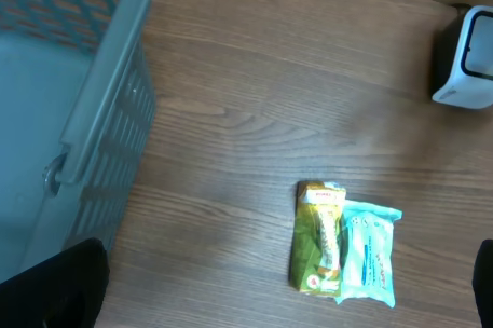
left/right shift for the grey plastic shopping basket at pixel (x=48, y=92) (centimeters; positive means right) = -29.0
the grey plastic shopping basket distance to camera (centimeters) = 42.5
